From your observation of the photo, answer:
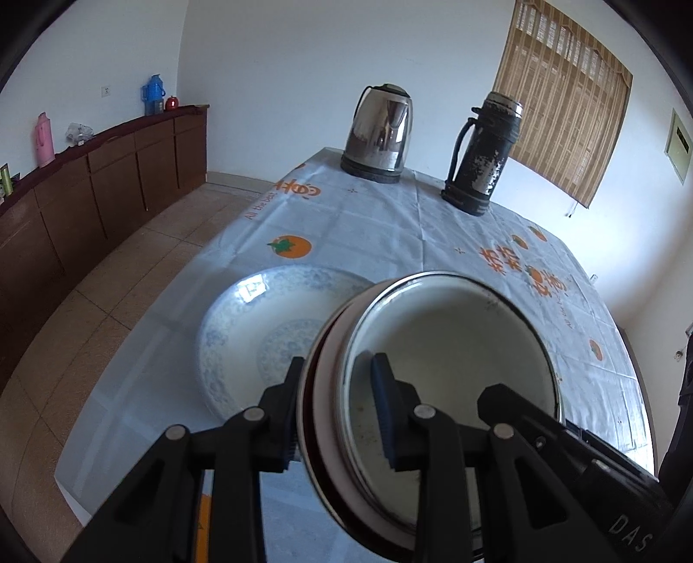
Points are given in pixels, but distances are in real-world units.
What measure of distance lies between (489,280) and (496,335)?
332 mm

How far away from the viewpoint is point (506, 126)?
423 mm

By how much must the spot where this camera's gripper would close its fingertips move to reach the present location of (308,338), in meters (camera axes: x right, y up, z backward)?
(-0.025, -0.001, -0.092)

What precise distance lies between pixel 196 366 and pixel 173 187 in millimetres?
2260

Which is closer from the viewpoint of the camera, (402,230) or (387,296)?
(387,296)

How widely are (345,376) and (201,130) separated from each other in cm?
253.7

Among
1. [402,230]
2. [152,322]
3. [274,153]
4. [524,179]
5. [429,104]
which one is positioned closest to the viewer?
[152,322]

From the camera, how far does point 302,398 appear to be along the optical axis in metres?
0.075

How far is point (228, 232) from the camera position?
34.3 cm

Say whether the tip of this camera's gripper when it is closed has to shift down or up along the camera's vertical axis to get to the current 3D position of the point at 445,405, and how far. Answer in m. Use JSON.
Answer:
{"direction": "down", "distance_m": 0.024}

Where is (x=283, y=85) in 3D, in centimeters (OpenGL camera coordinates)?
(-41.3, 157.8, -148.2)

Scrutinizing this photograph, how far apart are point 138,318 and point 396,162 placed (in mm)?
1355

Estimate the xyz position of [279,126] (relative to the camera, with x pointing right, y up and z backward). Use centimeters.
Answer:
(-46.6, 133.1, -172.6)

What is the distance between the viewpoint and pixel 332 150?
0.738m

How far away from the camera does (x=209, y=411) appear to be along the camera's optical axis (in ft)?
0.595

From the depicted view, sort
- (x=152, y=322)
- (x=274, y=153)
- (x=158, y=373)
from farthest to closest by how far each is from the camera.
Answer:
(x=274, y=153) → (x=152, y=322) → (x=158, y=373)

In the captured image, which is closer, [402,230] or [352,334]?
[352,334]

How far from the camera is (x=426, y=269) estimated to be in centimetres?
37.6

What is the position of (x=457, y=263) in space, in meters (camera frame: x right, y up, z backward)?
(0.197, 0.054, -0.406)

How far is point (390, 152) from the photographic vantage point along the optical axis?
22.16 inches

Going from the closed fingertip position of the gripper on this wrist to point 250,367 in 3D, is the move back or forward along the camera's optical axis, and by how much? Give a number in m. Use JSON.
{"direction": "forward", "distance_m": 0.061}

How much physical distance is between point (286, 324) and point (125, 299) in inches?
57.59

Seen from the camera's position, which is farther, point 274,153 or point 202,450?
point 274,153

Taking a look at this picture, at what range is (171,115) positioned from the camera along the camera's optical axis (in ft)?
4.408

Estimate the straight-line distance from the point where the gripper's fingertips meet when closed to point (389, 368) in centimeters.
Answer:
4.3

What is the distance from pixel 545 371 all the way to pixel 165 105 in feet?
8.534

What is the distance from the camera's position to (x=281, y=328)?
22.5 centimetres
